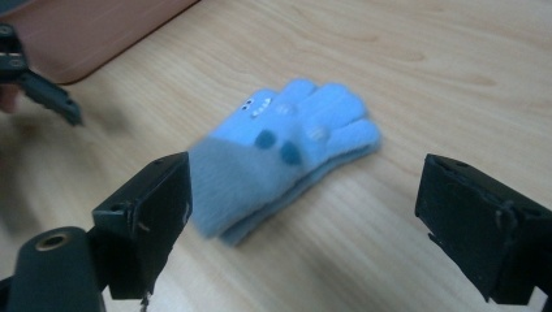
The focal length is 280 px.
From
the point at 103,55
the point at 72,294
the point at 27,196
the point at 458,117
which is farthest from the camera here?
the point at 103,55

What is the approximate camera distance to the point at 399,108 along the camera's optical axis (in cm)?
19.5

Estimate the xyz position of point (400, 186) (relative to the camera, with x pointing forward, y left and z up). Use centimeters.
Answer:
(16.6, -7.4, -1.8)

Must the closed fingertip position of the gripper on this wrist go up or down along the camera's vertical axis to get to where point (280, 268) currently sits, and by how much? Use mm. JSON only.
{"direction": "down", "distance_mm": 52}

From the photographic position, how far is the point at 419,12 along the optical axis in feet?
0.809

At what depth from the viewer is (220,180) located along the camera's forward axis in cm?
16.6

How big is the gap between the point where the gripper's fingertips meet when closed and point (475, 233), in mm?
60

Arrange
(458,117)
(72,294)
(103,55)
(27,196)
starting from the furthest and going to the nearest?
(103,55), (27,196), (458,117), (72,294)

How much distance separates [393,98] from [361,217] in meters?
0.094

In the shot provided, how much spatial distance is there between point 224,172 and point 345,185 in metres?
0.074

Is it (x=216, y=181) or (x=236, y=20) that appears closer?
(x=216, y=181)

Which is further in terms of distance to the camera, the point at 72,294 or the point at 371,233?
the point at 371,233

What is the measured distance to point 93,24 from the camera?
0.253m

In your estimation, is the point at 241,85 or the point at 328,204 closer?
the point at 328,204

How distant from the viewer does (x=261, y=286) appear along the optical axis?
0.150 metres

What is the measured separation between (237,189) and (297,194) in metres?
0.036

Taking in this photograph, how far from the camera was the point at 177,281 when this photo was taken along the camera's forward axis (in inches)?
6.23

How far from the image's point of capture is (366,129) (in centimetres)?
17.6

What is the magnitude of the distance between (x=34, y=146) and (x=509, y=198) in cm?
30.6

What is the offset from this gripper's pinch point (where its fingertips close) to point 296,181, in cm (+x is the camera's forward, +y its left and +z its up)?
(5.6, -0.4, -0.6)

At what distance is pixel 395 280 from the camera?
0.141 m

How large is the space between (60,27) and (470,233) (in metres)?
0.313

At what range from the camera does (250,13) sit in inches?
11.32

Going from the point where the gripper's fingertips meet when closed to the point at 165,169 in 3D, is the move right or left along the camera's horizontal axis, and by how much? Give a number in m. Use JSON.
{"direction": "left", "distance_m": 0.039}

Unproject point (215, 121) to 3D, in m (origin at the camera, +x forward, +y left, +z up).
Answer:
(0.217, 0.046, 0.027)

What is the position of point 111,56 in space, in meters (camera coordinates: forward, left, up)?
(0.281, 0.164, 0.101)

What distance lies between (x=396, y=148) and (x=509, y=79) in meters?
0.098
